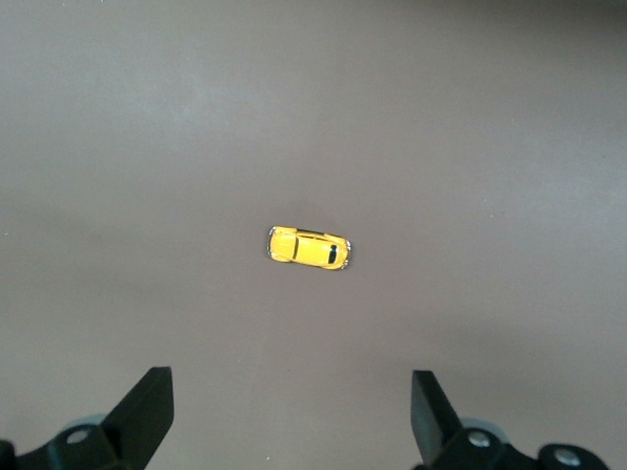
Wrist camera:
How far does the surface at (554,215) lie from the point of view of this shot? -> ~21.3 in
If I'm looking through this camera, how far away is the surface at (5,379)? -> ~25.0 in
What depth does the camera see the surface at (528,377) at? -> ~22.4 in
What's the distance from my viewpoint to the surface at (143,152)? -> ~22.6 in
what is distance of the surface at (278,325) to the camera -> ~23.3 in
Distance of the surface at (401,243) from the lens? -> ~22.1 in
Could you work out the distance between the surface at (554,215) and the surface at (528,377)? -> ~9.2 in
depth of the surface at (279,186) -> ~22.3 in
